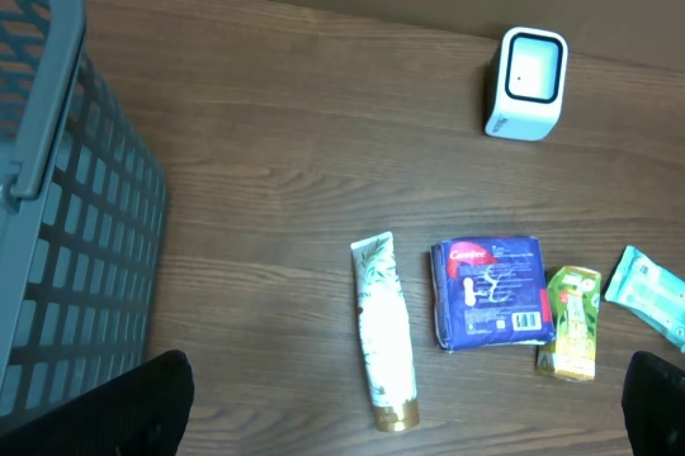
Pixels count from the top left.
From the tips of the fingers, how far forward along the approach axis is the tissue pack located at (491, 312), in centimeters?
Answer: 29.9 centimeters
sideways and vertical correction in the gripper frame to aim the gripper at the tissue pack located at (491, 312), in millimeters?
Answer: right: 99 millimeters, down: 211 millimeters
